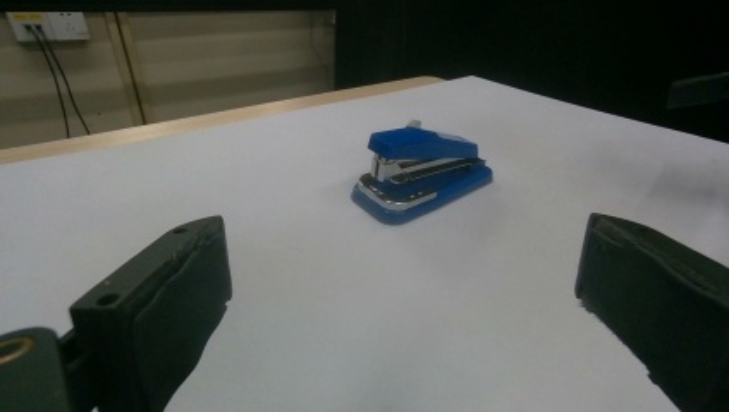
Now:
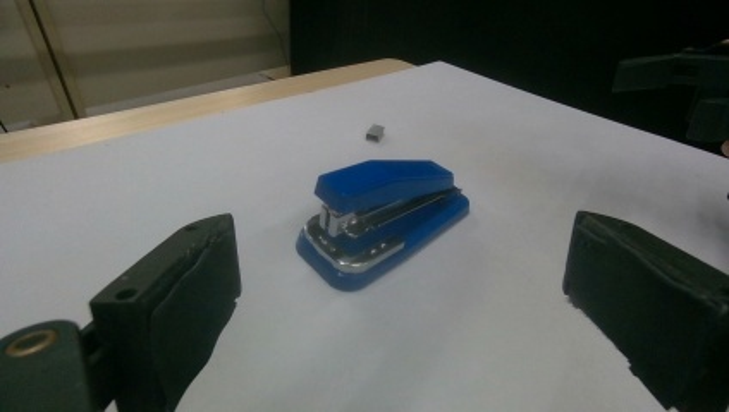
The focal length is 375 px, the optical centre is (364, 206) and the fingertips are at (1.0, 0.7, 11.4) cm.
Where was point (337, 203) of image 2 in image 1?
[385, 151]
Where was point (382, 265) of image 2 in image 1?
[419, 208]
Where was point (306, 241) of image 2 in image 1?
[359, 192]
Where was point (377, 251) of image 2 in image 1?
[415, 196]
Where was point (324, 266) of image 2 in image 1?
[373, 207]
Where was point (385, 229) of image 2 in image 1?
[422, 181]
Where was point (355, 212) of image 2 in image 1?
[399, 163]
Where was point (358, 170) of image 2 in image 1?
[400, 132]
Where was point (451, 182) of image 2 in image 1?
[476, 152]
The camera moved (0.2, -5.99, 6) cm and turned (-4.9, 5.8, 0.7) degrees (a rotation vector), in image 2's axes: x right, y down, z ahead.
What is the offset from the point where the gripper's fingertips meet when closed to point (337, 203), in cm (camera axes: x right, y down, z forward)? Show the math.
In image 1: (385, 151)
Lens distortion: small
Without the rotation = (385, 151) rotated by (4.9, -5.8, -0.7) degrees = (346, 118)
Shift in y = 118 - 203 = -85 px
Pixels from centre = 118 - 206 = -88 px
Depth = (focal length * move down - pixels from centre * move ahead) / shift = (375 * (-5.99) - (-88) * 6) / (-85) = (-2246.25 - (-528)) / (-85) = -1718.25 / (-85) = 20.2 cm
Right of the camera = (x - centre x) * depth / focal length = (337 - 364) * 20.2 / 375 = -1.5 cm
Down from the camera = (y - centre y) * depth / focal length = (203 - 206) * 20.2 / 375 = -0.2 cm
From the fingertips = (right, down, depth) - fingertips = (-1.5, -0.2, 20.2) - (1.0, 0.7, 11.4) = (-2.5, -0.9, 8.8) cm
Between the fingers? no
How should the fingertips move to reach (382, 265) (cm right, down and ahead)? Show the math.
In image 1: (419, 208)
Lens distortion: small
Without the rotation = (419, 208) rotated by (4.9, -5.8, -0.7) degrees = (381, 176)
Shift in y = 176 - 265 = -89 px
Pixels from centre = 176 - 206 = -30 px
Depth = (focal length * move down - pixels from centre * move ahead) / shift = (375 * (-5.99) - (-30) * 6) / (-89) = (-2246.25 - (-180)) / (-89) = -2066.25 / (-89) = 23.2 cm
Right of the camera = (x - centre x) * depth / focal length = (382 - 364) * 23.2 / 375 = 1.1 cm
Down from the camera = (y - centre y) * depth / focal length = (265 - 206) * 23.2 / 375 = 3.7 cm
From the fingertips = (right, down, depth) - fingertips = (1.1, 3.7, 23.2) - (1.0, 0.7, 11.4) = (0.1, 3.0, 11.8) cm
Between the fingers? no
